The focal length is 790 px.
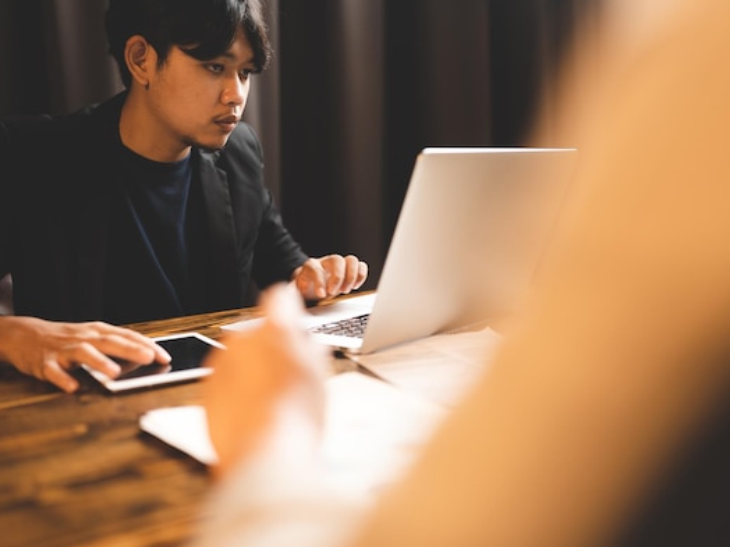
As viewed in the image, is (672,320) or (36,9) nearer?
(672,320)

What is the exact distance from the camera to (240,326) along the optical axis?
123 centimetres

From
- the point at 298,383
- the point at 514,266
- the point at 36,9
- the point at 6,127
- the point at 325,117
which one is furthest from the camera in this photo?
the point at 325,117

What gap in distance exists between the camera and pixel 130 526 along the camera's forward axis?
0.59 meters

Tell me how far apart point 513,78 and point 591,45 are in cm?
35

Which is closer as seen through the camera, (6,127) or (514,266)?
(514,266)

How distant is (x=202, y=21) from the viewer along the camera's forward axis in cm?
167

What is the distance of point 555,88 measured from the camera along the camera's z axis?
2941 millimetres

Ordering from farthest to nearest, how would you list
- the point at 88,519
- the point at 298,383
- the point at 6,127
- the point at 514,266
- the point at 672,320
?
the point at 6,127, the point at 514,266, the point at 88,519, the point at 298,383, the point at 672,320

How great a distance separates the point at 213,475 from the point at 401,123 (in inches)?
83.1

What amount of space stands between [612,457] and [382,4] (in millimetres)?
2400

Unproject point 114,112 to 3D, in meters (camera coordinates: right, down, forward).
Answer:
(-0.56, -0.36, 1.76)

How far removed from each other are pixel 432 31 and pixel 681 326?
2461 millimetres

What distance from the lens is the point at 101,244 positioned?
161 centimetres

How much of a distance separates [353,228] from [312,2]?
70 centimetres

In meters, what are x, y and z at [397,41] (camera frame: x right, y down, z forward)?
(0.11, -0.78, 2.63)

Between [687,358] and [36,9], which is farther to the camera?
[36,9]

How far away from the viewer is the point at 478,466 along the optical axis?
30cm

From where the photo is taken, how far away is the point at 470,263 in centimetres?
111

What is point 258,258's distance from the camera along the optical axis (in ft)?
6.69

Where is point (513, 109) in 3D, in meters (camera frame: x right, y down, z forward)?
(0.55, -0.61, 2.89)

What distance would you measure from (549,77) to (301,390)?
267 cm

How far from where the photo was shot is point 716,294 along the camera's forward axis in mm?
277
